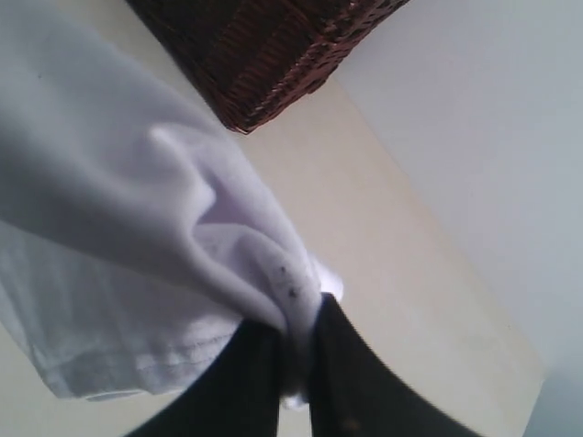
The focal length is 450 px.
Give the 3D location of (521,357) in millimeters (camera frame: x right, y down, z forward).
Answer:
(376, 227, 759)

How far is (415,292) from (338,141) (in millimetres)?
256

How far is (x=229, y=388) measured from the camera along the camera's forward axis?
0.075 metres

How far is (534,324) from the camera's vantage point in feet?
2.471

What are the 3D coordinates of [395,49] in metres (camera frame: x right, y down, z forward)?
(0.148, -0.242, 0.641)

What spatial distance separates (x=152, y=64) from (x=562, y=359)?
0.774 m

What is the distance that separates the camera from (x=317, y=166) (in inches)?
26.04

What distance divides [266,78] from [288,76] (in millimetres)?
28

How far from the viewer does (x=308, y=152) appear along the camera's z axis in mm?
661

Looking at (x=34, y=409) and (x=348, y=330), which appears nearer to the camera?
(x=348, y=330)

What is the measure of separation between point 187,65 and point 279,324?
0.538 m

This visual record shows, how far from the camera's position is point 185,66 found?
577mm

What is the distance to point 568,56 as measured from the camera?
0.512 meters

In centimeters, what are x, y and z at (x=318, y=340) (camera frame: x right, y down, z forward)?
(0.5, 2.5, 9.3)

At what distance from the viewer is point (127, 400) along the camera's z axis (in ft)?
1.420

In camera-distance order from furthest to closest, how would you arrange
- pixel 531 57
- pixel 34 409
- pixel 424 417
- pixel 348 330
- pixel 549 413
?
pixel 549 413 > pixel 531 57 > pixel 34 409 > pixel 348 330 > pixel 424 417

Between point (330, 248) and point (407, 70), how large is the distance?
280mm

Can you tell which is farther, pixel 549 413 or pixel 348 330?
pixel 549 413

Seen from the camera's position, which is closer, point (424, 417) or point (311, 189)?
point (424, 417)

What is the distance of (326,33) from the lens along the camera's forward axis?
43.3cm

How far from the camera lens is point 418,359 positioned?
64.5 cm

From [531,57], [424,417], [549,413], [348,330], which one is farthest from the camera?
[549,413]

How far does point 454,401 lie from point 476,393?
0.048 m
